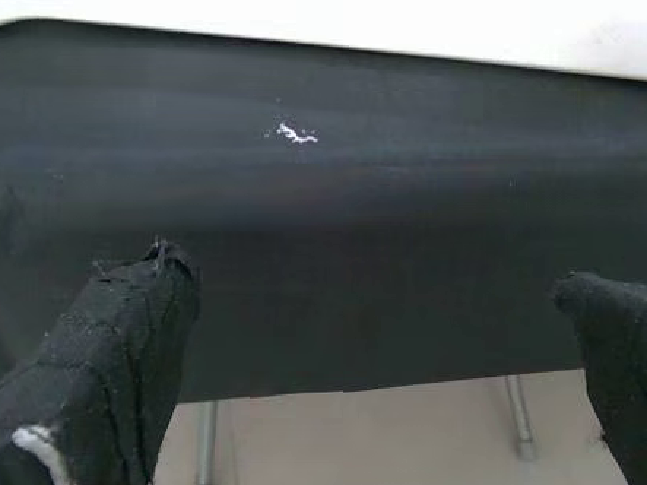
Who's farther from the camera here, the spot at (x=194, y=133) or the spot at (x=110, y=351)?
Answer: spot at (x=194, y=133)
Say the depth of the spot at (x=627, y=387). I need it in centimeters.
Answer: 8.2
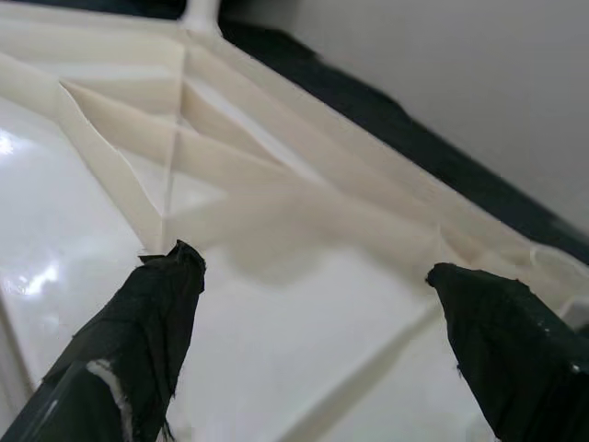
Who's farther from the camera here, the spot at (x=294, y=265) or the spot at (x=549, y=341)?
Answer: spot at (x=294, y=265)
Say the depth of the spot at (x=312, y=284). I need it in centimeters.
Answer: 21.3
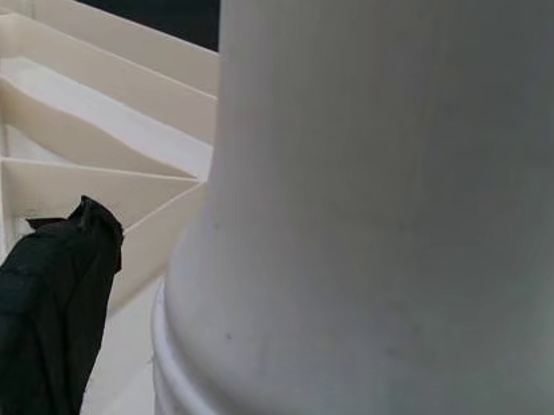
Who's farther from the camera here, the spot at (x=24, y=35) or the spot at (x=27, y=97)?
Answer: spot at (x=24, y=35)
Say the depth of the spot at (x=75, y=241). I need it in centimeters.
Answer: 8.2
